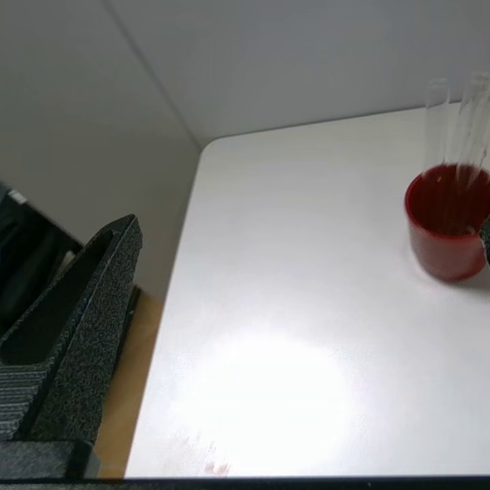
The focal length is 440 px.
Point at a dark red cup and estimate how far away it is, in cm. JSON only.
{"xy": [454, 194], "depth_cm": 41.2}
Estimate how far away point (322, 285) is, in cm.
47.6
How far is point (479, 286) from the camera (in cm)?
42.2
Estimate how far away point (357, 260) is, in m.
0.480
